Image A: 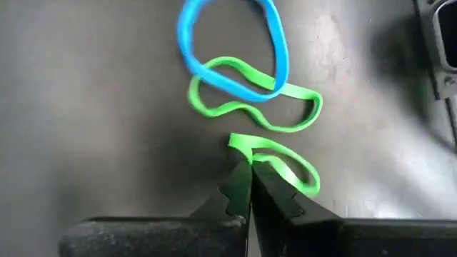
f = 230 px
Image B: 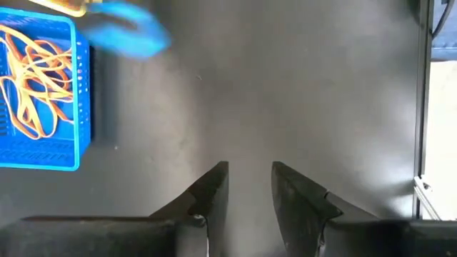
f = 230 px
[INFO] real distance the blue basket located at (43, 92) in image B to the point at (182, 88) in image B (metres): 0.16
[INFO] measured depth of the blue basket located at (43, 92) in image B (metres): 0.26
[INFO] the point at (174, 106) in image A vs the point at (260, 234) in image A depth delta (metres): 0.03
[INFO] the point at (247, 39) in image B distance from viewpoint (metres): 0.29
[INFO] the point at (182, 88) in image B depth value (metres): 0.29
